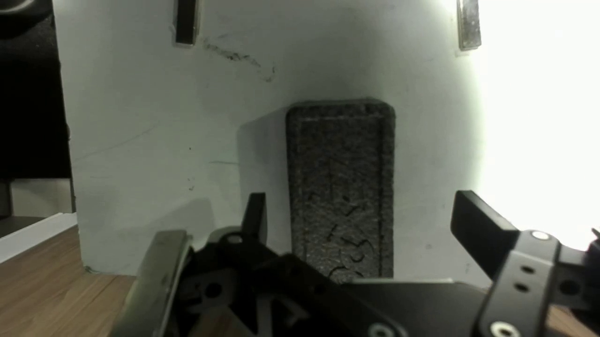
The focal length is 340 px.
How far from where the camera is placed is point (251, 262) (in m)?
0.097

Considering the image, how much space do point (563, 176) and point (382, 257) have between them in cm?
10.8

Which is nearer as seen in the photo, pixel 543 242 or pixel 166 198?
pixel 543 242

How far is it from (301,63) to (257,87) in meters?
0.026

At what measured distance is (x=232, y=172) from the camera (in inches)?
7.61

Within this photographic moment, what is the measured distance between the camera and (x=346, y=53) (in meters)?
0.179

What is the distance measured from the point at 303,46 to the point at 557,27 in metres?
0.128

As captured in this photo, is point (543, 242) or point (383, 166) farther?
point (383, 166)

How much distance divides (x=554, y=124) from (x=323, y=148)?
12.3cm

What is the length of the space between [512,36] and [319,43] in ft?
0.320

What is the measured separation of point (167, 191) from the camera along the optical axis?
0.647 ft

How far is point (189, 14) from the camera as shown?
0.582 feet

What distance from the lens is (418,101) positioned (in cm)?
18.2

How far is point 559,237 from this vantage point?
0.186m

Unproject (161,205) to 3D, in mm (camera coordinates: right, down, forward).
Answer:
(-80, 21, 199)

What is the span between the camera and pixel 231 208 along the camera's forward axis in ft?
0.645

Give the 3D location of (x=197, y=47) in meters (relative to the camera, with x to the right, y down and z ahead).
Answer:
(-0.054, -0.064, 0.182)

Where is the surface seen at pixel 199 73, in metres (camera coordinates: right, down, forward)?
(-0.053, -0.051, 0.184)

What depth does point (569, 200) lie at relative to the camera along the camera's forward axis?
184 mm

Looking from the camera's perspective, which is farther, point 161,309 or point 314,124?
point 314,124
